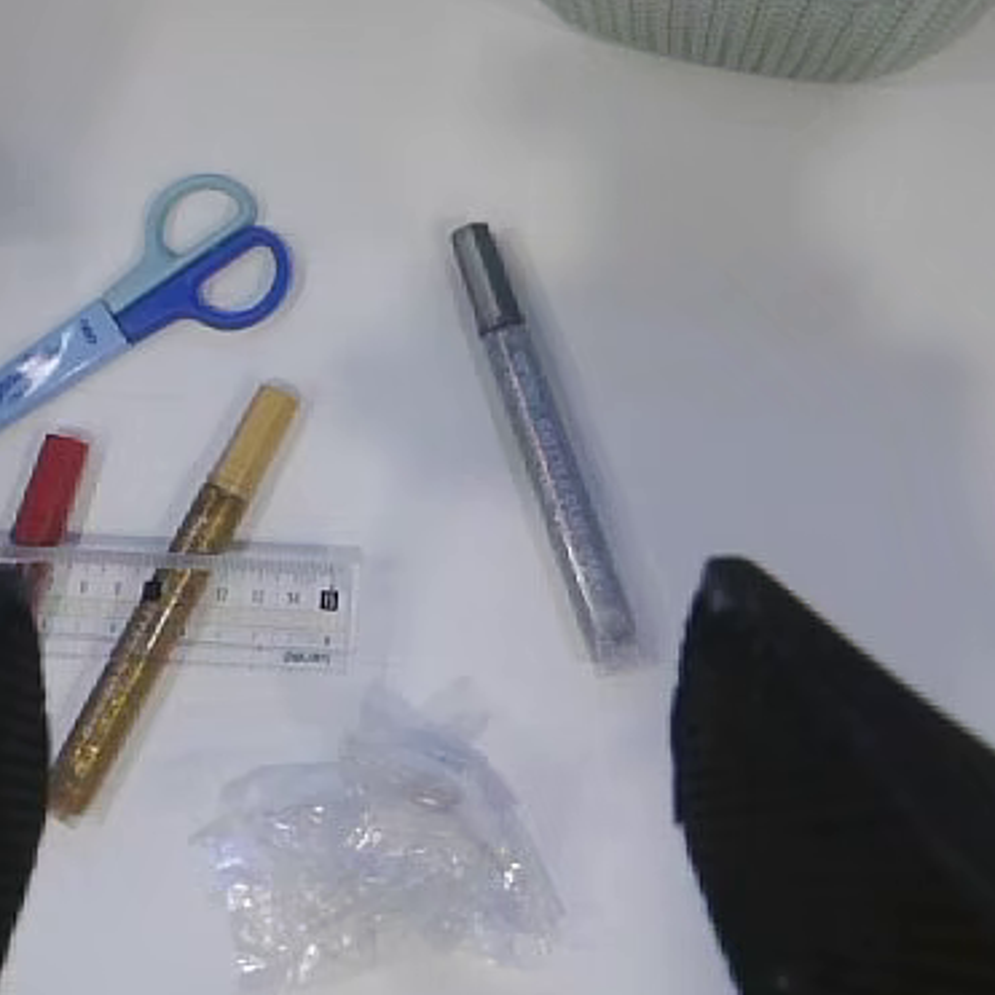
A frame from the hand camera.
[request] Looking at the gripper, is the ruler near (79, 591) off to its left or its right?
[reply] left
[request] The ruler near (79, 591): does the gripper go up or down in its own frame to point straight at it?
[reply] down
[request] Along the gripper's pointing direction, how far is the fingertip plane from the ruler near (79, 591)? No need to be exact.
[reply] 21 centimetres
